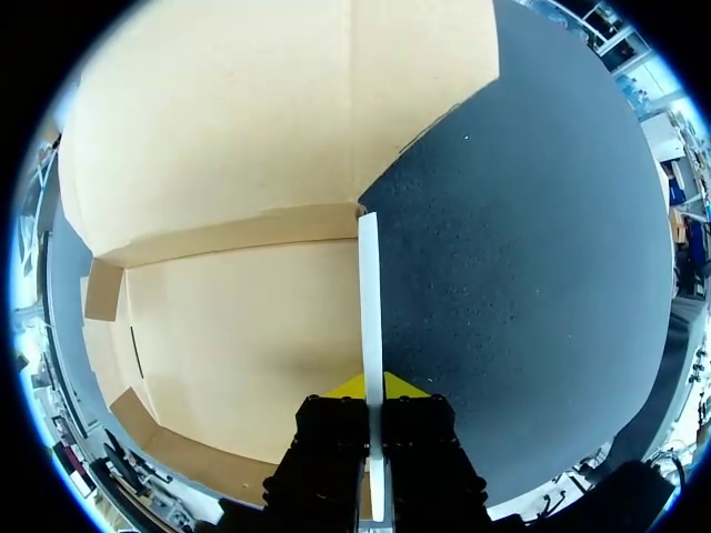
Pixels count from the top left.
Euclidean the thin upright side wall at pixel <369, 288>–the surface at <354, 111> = 10 centimeters
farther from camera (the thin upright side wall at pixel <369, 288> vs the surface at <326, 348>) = the surface at <326, 348>
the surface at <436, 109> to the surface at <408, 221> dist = 7 centimeters
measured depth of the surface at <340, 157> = 10 centimeters
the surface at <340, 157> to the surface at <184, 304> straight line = 12 centimeters
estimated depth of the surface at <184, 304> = 10 centimeters
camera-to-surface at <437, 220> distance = 11 centimeters
